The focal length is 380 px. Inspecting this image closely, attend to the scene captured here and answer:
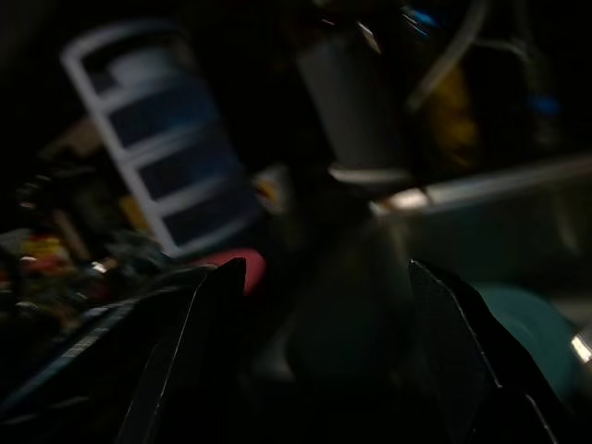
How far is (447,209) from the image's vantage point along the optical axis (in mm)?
519

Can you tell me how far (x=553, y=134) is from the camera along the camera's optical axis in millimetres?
475

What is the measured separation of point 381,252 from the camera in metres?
0.542

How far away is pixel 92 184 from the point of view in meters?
0.924

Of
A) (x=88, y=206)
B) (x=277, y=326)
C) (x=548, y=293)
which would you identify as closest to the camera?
(x=277, y=326)

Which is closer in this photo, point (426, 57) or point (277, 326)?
point (277, 326)

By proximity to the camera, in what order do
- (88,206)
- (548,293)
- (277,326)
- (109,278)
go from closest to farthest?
(277,326), (548,293), (109,278), (88,206)

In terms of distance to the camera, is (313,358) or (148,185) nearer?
(313,358)

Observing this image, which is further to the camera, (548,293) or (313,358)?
(548,293)

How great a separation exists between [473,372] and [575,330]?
48.3 cm

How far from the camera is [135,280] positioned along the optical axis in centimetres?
62.3

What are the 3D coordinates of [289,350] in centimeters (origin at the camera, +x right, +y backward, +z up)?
(-0.8, -37.1, -13.7)

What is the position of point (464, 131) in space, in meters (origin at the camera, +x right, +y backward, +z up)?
(0.246, -0.544, 0.121)

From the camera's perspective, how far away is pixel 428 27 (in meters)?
0.509

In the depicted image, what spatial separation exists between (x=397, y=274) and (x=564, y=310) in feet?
0.690

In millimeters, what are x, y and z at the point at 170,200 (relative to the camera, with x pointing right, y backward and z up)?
(-235, -688, 26)

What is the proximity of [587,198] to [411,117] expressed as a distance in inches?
10.03

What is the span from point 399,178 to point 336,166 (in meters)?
0.118

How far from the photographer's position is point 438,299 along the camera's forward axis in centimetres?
9.0

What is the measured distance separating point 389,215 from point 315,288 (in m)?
0.190

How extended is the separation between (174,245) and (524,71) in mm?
627

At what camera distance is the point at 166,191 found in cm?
69.4

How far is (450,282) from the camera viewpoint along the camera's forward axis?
89mm
